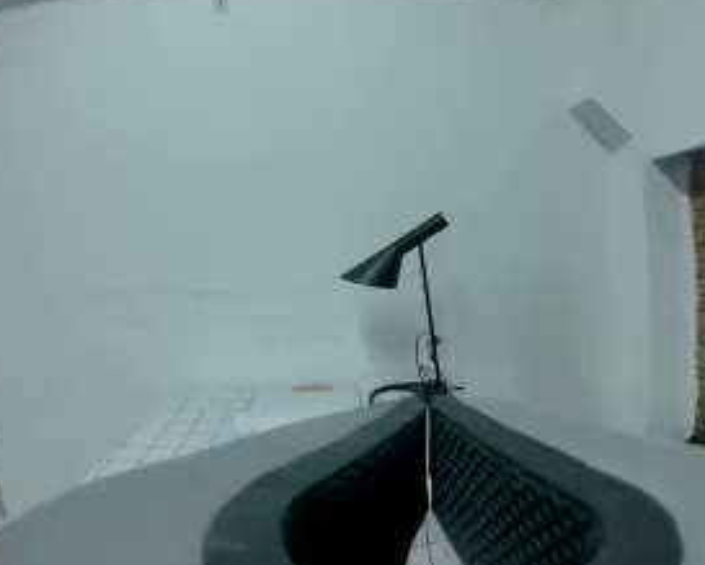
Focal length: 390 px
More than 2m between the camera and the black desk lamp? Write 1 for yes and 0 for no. 0
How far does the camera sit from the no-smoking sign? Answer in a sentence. There isn't a no-smoking sign in this view.
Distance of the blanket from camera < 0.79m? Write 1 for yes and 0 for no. I can't see the blanket here.
